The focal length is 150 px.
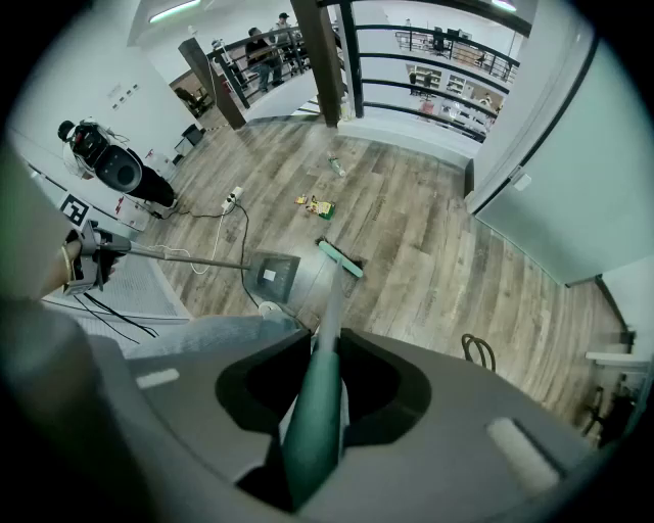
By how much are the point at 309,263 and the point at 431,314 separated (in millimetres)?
667

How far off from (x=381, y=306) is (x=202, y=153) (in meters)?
2.834

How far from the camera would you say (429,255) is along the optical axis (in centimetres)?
70.9

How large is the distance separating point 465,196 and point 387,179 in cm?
51.2

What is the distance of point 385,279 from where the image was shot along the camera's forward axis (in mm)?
722

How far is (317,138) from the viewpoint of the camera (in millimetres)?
1136

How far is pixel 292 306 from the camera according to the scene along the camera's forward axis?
0.768 meters

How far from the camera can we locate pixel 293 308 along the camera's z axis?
2.508 feet

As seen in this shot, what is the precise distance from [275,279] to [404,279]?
67.0cm

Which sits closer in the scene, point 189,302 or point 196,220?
point 189,302

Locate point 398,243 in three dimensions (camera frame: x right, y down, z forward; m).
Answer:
(0.362, -0.066, 0.759)

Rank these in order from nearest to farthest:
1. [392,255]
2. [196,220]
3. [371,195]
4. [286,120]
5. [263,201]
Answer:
[392,255] → [371,195] → [263,201] → [196,220] → [286,120]

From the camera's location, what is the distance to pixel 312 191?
3.151ft

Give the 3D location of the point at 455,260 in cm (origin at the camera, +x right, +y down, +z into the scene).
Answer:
(66.2, 2.4, 67.4)

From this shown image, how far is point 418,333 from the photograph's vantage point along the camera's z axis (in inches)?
24.39

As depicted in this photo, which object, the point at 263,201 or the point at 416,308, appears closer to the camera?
the point at 416,308

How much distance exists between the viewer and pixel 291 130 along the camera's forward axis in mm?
1262
